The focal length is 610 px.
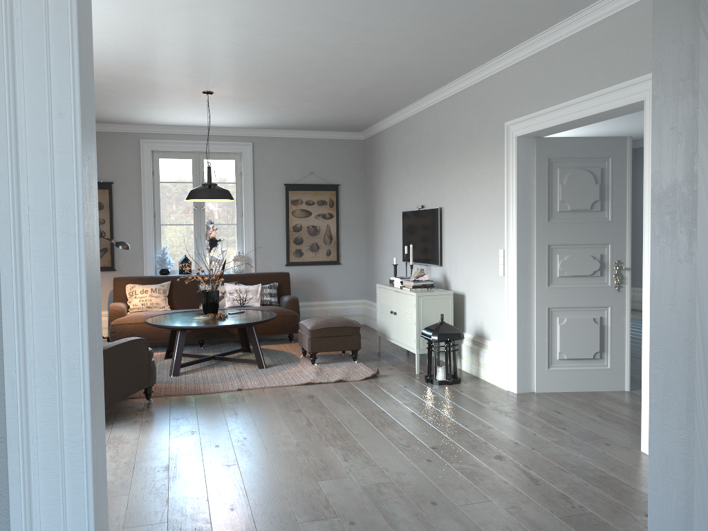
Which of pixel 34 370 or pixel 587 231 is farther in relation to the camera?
pixel 587 231

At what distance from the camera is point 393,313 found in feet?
20.6

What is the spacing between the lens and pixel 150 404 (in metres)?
4.80

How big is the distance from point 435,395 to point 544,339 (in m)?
1.00

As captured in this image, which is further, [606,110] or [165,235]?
[165,235]

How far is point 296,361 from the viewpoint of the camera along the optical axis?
20.7ft

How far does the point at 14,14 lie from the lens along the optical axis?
1.05 meters

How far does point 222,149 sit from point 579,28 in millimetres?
5258

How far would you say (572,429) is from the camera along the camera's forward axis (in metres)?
4.07

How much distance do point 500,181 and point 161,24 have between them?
2.88 m

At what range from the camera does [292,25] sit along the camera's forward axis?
4.19 metres

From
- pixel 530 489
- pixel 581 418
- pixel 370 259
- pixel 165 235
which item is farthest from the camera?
pixel 370 259

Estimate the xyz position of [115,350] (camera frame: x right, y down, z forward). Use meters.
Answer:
(-1.71, 0.64, 4.41)

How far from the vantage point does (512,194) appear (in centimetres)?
494

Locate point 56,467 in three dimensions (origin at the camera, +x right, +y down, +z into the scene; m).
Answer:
(-0.54, 0.37, 1.11)

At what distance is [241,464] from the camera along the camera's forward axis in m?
3.51

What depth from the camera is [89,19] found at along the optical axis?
49.7 inches

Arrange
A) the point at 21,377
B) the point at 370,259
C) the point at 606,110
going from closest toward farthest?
the point at 21,377
the point at 606,110
the point at 370,259

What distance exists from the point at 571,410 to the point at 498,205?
1.76 meters

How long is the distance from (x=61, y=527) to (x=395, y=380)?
4.48 meters

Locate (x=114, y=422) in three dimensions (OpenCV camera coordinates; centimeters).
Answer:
(-170, 114, 435)

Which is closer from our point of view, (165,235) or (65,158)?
(65,158)

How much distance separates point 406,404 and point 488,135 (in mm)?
2403
